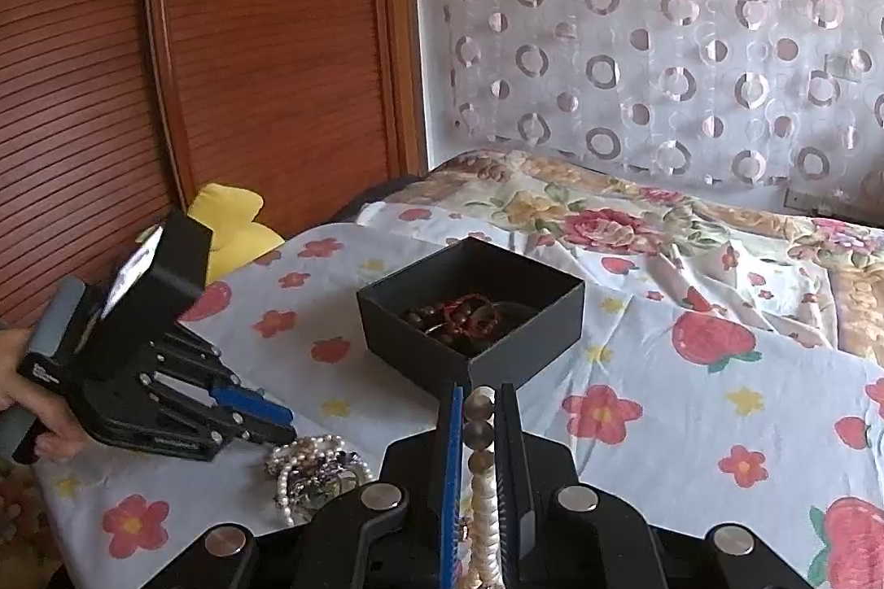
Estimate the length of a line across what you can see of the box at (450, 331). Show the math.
Actual size ≈ 15.6 cm
Endpoints: (387, 362), (568, 274)
Apparent size = sqrt((568 - 387)^2 + (362 - 274)^2) = 201 px
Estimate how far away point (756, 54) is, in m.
1.617
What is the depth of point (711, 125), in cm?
185.5
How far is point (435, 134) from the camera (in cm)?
249.6
